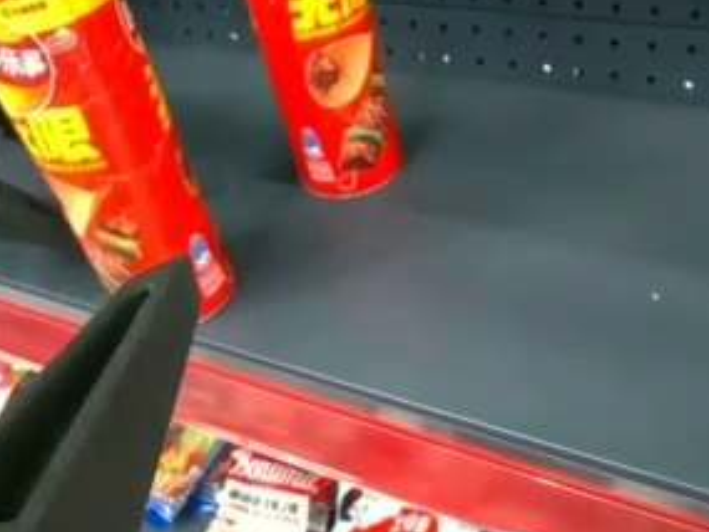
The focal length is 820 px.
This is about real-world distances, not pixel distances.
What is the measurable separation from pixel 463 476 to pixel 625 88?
31.3cm

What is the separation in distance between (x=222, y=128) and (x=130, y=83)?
0.852 ft

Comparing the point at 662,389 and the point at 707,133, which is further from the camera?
the point at 707,133

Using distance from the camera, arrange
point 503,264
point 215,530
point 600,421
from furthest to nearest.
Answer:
point 215,530, point 503,264, point 600,421

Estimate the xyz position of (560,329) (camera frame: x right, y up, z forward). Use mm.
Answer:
(100, -31, 401)

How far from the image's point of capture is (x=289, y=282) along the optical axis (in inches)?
18.60

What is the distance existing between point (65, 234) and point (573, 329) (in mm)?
324

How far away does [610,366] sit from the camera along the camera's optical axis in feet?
1.232

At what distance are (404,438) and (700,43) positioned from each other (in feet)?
1.041

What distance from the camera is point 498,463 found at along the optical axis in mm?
355

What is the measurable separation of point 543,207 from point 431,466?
179mm

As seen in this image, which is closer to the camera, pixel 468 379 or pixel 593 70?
pixel 468 379

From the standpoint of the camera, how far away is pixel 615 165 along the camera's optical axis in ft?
1.631

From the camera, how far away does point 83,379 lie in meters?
0.102

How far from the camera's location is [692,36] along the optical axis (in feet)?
1.659

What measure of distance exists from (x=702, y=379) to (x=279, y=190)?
29.4cm

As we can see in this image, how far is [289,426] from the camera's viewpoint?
16.21 inches

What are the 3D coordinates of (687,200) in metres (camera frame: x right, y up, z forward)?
(0.188, 0.038, 0.458)

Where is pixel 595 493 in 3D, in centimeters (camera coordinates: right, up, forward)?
(9.9, -9.5, 33.3)

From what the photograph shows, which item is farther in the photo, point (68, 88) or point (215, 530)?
point (215, 530)

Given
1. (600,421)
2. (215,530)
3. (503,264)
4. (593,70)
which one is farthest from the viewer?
(215,530)

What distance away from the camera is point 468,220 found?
0.483m

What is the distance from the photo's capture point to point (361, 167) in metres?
0.510
